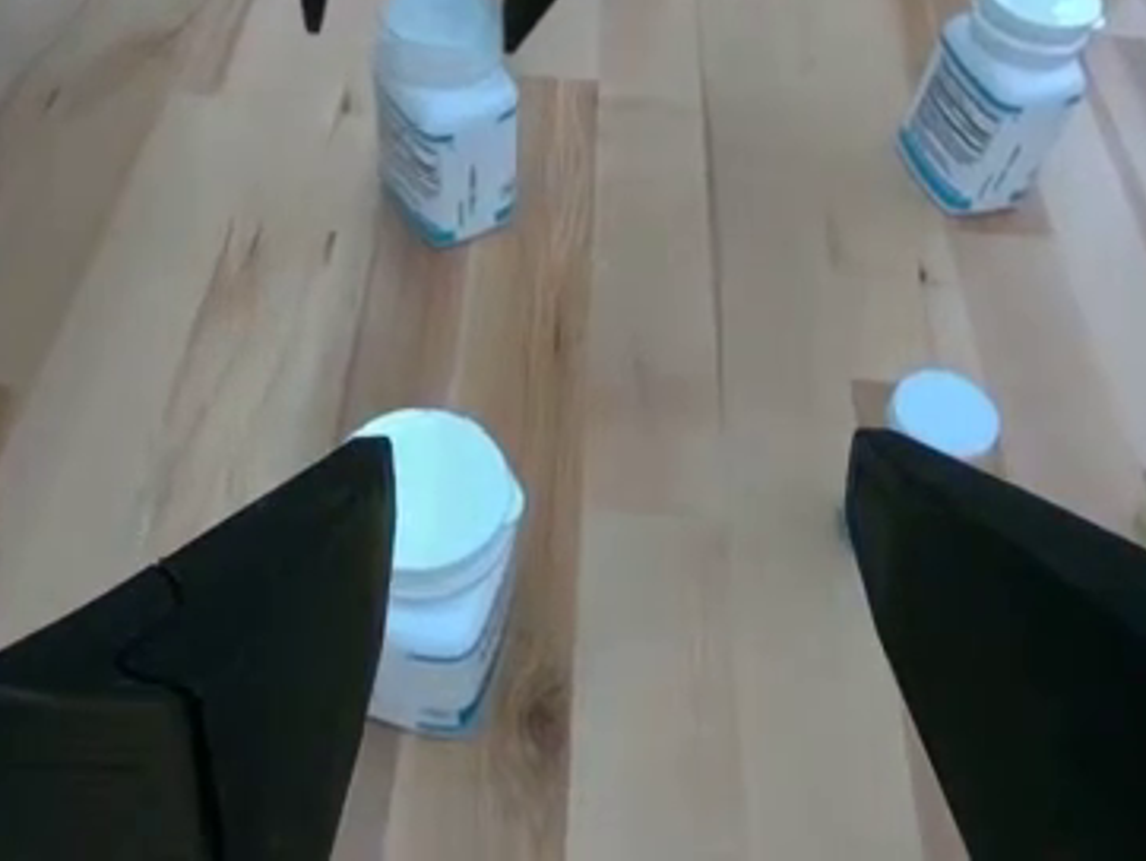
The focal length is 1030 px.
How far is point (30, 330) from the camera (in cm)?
33.8
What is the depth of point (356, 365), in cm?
33.7
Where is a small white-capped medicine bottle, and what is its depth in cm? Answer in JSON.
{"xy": [457, 482], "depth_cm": 21.5}
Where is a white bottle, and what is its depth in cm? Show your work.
Position in the image: (1005, 80)
Endpoints: (936, 55), (1066, 120)
Apparent span = sqrt((1066 - 936)^2 + (120 - 55)^2) = 145 px
Actual span: about 5.1 cm
Depth = focal length * actual span / apparent span = 1030 * 5.1 / 145 = 36.2 cm
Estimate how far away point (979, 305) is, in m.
0.367
